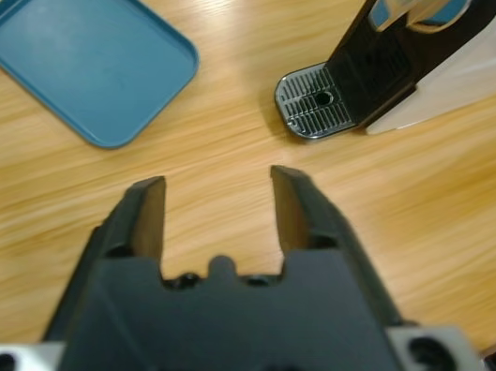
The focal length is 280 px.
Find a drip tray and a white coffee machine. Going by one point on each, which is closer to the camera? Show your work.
Drip tray: at (308, 99), depth: about 31.1 cm
White coffee machine: at (421, 52), depth: about 20.6 cm
Comparison: 20.6 < 31.1
Closer: white coffee machine
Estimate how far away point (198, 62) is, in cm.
32.4
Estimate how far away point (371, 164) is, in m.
0.326
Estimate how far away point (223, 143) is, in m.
0.319
